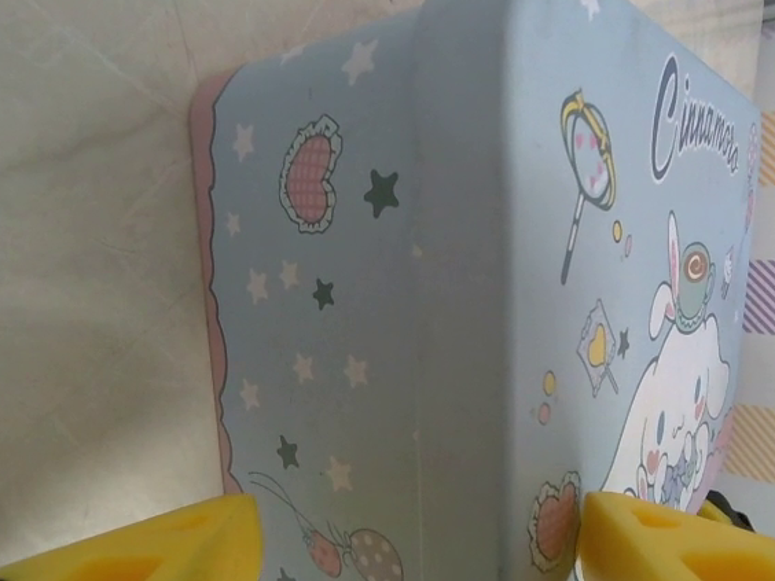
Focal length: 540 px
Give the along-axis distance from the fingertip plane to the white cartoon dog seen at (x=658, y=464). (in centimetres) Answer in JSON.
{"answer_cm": 3.1}
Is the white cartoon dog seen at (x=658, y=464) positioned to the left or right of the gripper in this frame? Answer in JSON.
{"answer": "right"}
